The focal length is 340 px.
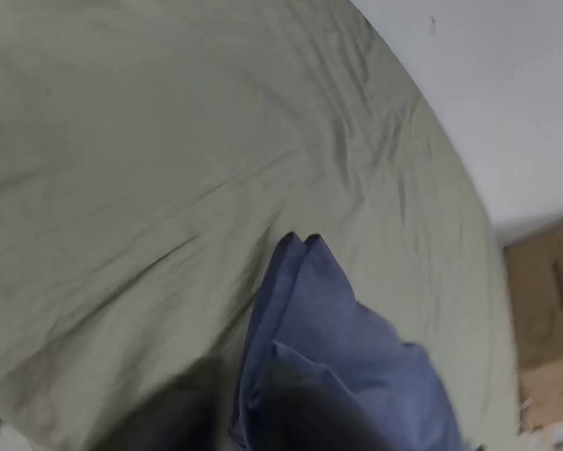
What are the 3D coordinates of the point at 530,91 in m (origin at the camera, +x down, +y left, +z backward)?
(-0.437, -0.851, -0.921)

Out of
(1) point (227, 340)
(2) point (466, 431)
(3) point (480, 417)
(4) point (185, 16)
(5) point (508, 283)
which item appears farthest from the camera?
(5) point (508, 283)

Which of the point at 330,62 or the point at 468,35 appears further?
the point at 468,35

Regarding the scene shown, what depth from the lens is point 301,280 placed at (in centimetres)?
22.7

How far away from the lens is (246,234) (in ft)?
0.752

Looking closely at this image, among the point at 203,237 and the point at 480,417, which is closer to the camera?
the point at 203,237

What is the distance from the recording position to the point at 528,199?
116.2cm

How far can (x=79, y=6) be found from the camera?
19.2 cm

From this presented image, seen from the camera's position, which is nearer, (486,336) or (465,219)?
(486,336)

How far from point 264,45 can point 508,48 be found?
96.9 cm

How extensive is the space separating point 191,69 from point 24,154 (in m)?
0.163

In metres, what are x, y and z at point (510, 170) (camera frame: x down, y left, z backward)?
(-0.199, -0.869, -1.118)

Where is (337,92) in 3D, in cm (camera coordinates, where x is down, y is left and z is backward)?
(-18.9, -8.3, -46.7)

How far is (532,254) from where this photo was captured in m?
1.181

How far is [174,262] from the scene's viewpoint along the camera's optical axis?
0.179 meters

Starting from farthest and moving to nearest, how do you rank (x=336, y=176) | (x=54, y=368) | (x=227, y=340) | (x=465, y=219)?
1. (x=465, y=219)
2. (x=336, y=176)
3. (x=227, y=340)
4. (x=54, y=368)

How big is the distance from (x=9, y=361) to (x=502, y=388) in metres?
0.951

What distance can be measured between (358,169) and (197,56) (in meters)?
0.232

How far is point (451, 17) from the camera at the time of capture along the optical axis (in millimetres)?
871

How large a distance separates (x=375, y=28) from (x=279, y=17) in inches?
27.26

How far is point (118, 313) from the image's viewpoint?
0.477ft

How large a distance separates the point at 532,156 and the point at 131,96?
1.348m

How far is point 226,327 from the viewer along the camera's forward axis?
189 millimetres
